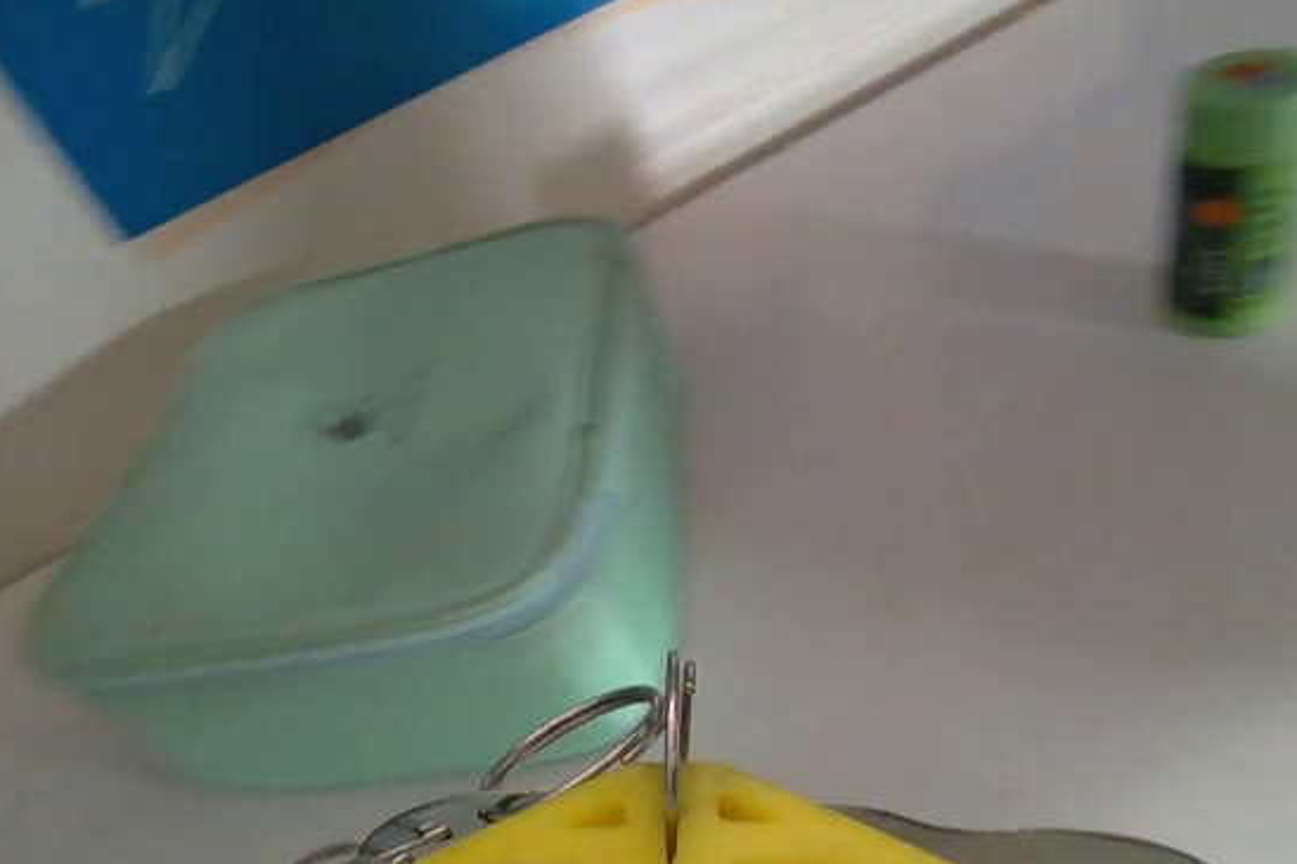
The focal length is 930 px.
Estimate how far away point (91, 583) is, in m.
0.351
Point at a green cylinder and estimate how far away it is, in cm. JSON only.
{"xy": [1255, 102], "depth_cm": 33.8}
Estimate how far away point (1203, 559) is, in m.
0.331
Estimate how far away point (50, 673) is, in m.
0.328
